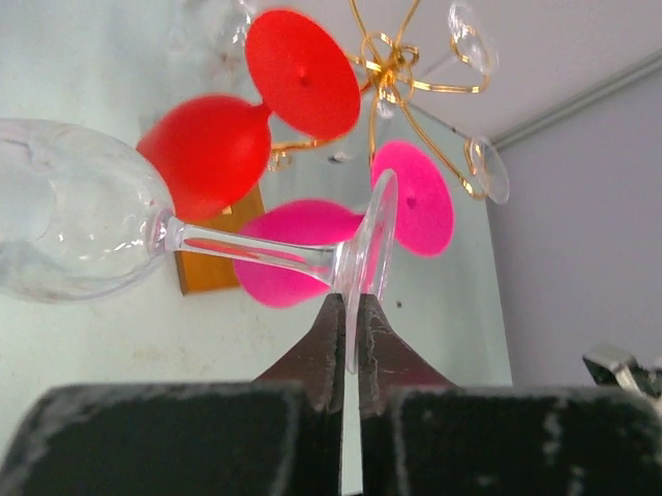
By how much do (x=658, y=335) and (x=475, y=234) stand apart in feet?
1.265

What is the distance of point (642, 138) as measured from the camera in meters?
0.834

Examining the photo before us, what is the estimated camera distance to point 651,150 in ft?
2.685

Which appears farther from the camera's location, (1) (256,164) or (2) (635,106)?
(2) (635,106)

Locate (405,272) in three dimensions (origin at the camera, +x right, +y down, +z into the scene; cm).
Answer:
(13.2, 4.2, 76.9)

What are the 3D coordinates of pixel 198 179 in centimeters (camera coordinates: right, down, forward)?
(-8.7, -4.5, 30.0)

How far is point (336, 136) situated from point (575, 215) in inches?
33.58

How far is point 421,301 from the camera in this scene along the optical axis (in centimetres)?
77.3

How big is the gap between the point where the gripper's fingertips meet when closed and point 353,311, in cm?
2.6

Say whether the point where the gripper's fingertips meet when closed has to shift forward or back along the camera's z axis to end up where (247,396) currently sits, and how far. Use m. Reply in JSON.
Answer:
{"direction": "back", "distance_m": 0.115}

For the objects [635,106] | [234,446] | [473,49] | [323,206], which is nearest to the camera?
[234,446]

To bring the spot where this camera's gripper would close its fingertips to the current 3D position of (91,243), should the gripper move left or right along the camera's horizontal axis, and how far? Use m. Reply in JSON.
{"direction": "left", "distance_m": 0.090}

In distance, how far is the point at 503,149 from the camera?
1.095 metres

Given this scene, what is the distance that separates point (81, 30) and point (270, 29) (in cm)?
42.1

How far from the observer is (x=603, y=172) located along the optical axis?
0.886 m

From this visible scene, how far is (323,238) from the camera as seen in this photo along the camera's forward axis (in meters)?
0.310

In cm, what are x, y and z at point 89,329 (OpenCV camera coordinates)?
(-23.6, 8.0, 45.1)

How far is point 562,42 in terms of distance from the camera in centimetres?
80.2

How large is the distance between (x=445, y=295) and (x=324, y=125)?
0.639 meters

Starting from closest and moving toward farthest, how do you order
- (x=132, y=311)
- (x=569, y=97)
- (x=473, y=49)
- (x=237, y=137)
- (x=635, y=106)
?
(x=237, y=137) < (x=473, y=49) < (x=132, y=311) < (x=635, y=106) < (x=569, y=97)

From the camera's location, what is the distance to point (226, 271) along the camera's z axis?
1.772 feet

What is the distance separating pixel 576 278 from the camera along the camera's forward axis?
0.888m

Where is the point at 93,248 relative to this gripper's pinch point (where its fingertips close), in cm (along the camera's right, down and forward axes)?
(-8.9, -1.8, 0.9)

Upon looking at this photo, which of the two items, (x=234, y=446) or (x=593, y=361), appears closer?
(x=234, y=446)

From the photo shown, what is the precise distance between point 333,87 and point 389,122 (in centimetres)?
64.6

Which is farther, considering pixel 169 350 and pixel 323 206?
pixel 169 350

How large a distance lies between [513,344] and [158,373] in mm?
771
